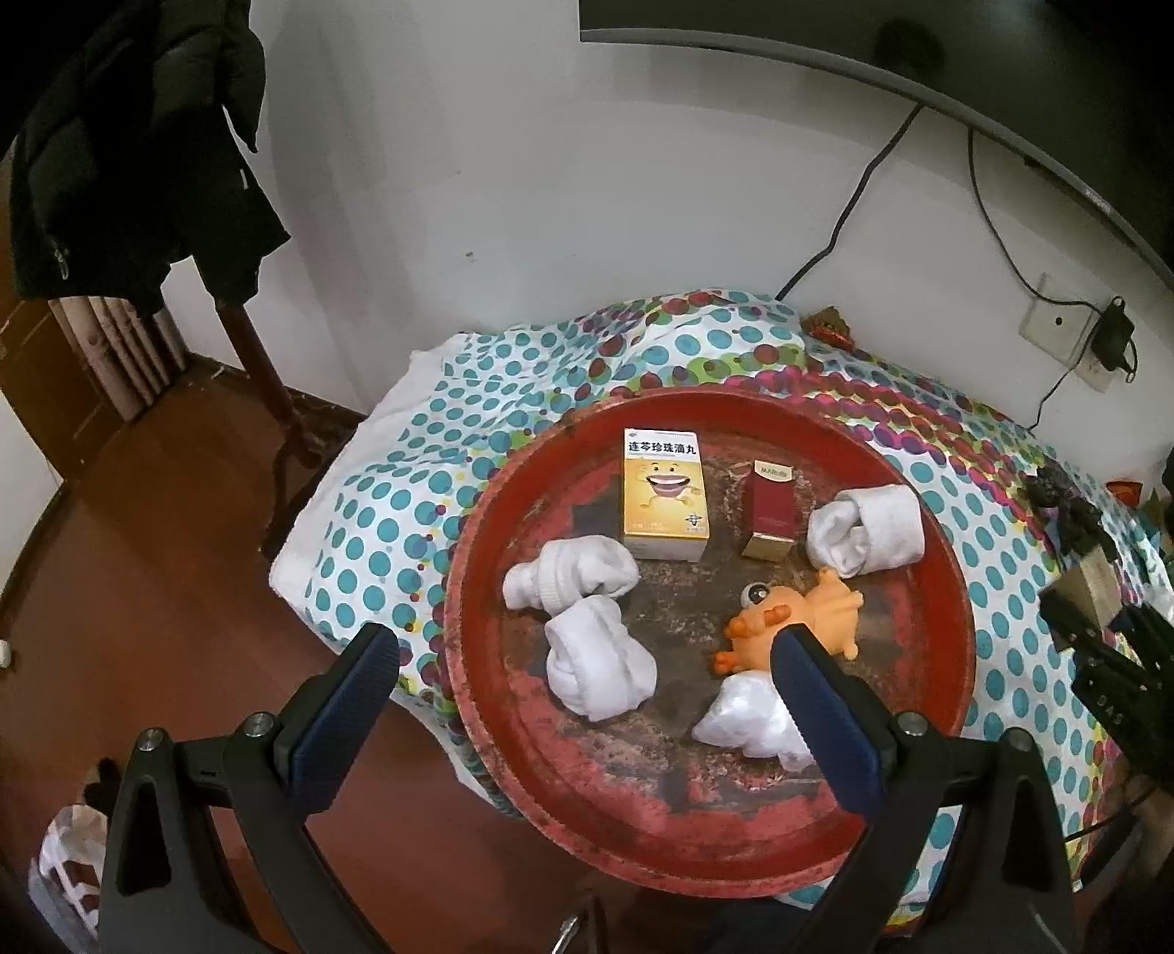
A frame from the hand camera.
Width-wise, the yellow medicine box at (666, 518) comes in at 0.051 m.
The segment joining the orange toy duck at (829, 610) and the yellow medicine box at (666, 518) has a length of 0.109 m.
